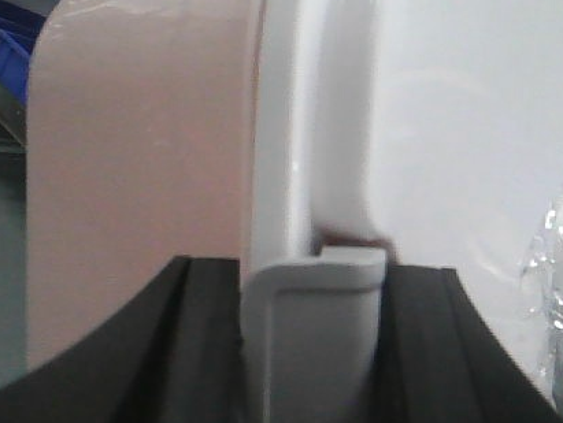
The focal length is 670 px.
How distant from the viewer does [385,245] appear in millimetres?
117

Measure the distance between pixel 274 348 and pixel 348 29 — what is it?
0.164 ft

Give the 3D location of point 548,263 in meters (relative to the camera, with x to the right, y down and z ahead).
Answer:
(0.072, 0.014, 0.185)

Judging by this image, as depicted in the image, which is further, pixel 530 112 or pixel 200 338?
pixel 530 112

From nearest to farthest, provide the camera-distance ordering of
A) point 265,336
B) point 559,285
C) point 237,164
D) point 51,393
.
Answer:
point 51,393 < point 265,336 < point 237,164 < point 559,285

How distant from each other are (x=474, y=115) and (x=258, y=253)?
2.30 inches

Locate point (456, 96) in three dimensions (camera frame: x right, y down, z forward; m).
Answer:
(0.034, -0.022, 0.131)

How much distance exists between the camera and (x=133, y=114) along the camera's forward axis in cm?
17.0

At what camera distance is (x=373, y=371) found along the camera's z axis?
0.100 meters

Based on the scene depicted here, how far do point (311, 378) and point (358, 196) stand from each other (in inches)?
1.32

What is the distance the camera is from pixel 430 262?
135mm

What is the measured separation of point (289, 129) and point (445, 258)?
48mm

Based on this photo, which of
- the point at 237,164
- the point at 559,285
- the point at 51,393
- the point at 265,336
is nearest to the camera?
the point at 51,393

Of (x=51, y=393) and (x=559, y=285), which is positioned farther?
(x=559, y=285)

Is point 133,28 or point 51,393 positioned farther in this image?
point 133,28

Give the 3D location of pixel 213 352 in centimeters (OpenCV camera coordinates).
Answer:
(-0.9, 1.9, 9.3)

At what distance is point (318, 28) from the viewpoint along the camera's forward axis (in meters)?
0.113

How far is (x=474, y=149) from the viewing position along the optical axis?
0.469 ft

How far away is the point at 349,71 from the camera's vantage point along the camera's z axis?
0.347ft

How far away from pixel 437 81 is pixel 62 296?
15.1 cm

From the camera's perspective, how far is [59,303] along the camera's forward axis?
0.228m

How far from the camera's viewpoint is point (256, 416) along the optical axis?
10.0cm
